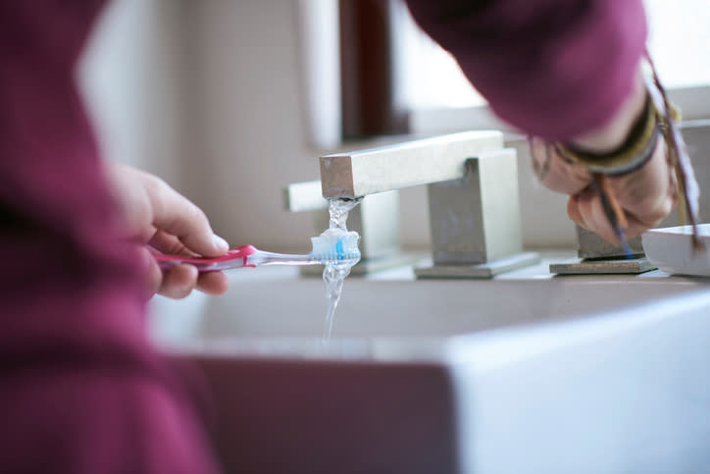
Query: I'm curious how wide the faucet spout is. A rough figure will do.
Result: Around 3 centimetres
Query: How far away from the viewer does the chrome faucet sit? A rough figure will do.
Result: Around 84 centimetres
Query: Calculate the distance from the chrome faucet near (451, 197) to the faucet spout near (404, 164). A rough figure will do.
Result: Around 10 centimetres
